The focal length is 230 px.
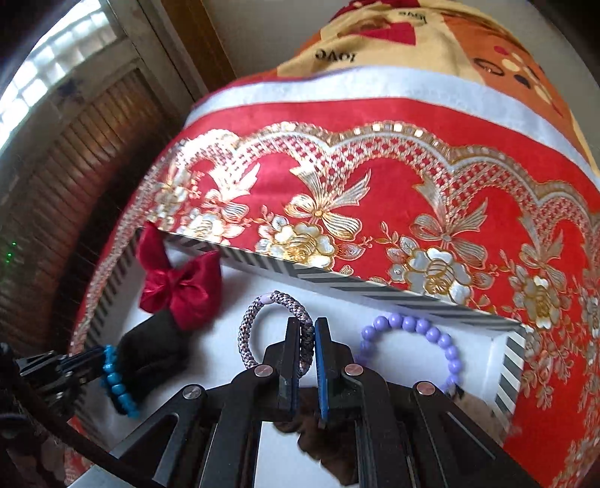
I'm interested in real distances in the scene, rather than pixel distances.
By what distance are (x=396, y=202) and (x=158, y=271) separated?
0.207 metres

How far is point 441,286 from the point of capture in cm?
14.1

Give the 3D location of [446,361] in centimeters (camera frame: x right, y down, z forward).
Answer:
(9.0, 5.9, 11.5)

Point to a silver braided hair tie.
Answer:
(263, 327)

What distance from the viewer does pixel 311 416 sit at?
10.2cm

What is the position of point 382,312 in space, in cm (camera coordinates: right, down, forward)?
(5.1, 2.9, 13.9)

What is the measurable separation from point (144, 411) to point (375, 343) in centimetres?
20.3

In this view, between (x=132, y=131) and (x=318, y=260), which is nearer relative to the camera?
(x=318, y=260)

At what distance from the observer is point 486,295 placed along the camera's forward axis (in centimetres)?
12.8

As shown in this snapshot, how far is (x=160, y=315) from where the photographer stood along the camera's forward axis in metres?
0.152

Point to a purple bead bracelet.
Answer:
[431,334]

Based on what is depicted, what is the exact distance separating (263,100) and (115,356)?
307mm

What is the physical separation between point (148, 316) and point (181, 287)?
62mm

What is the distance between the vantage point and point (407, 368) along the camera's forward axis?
12.1 centimetres

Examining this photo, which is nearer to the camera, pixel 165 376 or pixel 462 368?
pixel 462 368

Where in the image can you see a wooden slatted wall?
[75,158]

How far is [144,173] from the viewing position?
1.332 feet

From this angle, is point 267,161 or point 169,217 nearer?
point 267,161

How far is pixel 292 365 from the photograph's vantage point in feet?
0.274

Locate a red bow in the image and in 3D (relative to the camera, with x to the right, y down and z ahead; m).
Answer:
[176,285], at (-0.099, 0.015, 0.164)

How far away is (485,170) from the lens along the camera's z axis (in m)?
0.143
